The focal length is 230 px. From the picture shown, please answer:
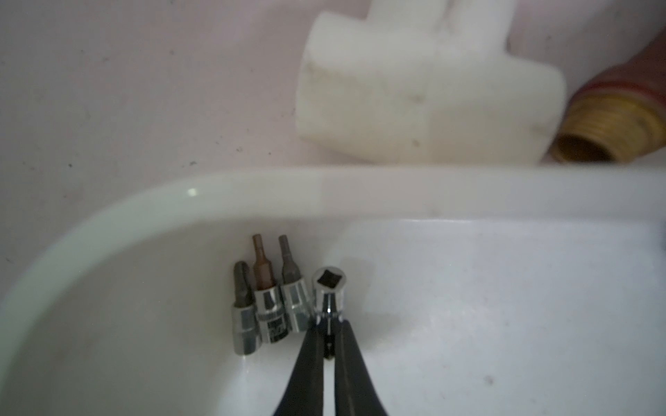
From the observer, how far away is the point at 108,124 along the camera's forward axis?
0.094 m

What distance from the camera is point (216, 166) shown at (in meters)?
0.094

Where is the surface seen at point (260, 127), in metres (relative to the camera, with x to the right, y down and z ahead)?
(-0.027, -0.028, 0.091)

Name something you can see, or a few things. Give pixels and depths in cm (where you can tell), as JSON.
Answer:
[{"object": "white storage box", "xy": [144, 201]}, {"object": "white pipe tee", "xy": [414, 93], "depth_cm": 5.4}]

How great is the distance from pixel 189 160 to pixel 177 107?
2.0cm

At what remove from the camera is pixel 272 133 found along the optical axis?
9.1 cm

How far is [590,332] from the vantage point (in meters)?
0.093

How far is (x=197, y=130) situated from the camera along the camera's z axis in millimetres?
93

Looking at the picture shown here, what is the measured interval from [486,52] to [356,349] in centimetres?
8.5

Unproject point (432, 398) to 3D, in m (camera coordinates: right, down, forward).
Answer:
(0.044, 0.079, 0.100)

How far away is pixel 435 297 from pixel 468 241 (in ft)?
0.081

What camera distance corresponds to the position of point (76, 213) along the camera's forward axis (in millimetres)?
100

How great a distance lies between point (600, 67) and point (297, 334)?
147 mm

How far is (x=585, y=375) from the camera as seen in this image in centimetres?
9.5

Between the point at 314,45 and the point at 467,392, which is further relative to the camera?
the point at 467,392

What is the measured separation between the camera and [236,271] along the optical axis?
9.1 cm

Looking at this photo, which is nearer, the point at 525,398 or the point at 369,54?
the point at 369,54
